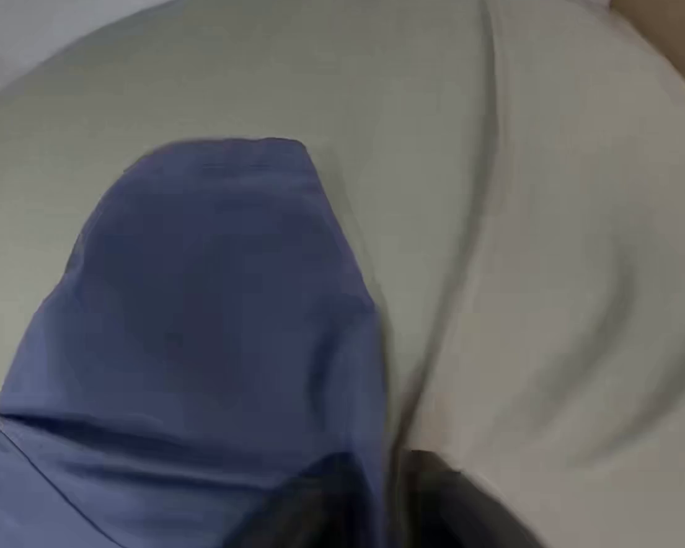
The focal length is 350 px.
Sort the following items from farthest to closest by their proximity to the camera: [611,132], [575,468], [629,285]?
[611,132]
[629,285]
[575,468]

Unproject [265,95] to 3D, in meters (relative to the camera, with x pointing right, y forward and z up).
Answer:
(-0.053, 0.215, 0.119)

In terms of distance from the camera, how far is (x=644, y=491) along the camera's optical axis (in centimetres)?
7.9

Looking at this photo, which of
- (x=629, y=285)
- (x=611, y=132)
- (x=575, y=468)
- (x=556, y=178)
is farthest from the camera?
(x=611, y=132)

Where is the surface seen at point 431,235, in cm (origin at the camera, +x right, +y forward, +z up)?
(3.6, 14.3, 1.6)

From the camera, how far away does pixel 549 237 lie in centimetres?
13.9

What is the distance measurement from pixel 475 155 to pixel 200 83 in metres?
0.21

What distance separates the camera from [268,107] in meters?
0.21

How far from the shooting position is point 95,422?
0.14 meters

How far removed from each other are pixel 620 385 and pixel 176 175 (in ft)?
0.76

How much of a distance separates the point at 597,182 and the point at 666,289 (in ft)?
0.23

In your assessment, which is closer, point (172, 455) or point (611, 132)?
point (172, 455)

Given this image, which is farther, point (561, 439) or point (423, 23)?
point (423, 23)

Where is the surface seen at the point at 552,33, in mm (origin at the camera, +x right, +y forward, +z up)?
(214, 280, 270)

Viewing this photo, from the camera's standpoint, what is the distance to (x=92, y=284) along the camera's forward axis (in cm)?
16.2

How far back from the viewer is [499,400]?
10.6 cm

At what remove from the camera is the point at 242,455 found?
0.438 ft

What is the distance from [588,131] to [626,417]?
0.594 feet

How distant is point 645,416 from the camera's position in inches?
3.71

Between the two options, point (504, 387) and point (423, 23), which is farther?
point (423, 23)

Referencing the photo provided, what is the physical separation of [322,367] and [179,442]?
7.6 centimetres

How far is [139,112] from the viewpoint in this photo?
9.13 inches

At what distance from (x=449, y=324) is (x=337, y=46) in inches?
9.69
